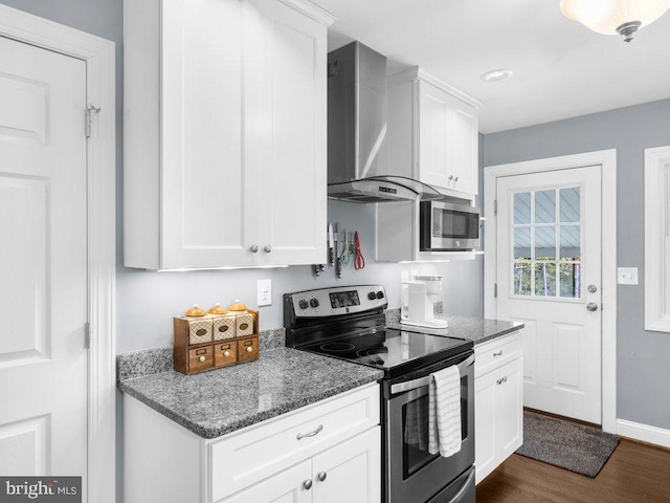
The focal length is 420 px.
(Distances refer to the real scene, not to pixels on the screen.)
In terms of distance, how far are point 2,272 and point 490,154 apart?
12.0 feet

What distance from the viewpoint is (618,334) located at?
318 centimetres

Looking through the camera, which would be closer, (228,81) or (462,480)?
(228,81)

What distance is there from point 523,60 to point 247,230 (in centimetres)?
185

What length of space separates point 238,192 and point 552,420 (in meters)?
3.23

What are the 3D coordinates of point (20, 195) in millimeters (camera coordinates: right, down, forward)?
(-1019, -181, 1361)

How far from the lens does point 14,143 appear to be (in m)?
1.34

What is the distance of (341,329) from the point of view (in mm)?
2279

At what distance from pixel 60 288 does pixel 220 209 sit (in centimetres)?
60

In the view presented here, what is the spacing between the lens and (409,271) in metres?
2.96

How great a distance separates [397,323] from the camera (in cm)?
271

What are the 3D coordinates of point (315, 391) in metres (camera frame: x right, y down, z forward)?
(-0.07, 0.47, 1.41)

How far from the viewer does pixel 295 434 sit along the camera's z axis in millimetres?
1345

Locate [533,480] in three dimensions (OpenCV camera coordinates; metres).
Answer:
(1.21, 1.40, 2.57)

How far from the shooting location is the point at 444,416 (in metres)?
1.82

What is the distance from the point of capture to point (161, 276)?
5.48ft

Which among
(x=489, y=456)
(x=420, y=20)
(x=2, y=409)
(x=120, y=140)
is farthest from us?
(x=489, y=456)

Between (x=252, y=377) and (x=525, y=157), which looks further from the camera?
(x=525, y=157)

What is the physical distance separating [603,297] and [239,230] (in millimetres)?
2978

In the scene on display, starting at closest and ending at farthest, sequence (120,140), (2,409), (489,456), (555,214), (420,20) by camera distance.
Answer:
(2,409), (120,140), (420,20), (489,456), (555,214)

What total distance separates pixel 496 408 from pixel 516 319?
149 cm

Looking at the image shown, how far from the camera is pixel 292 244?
1.75 m
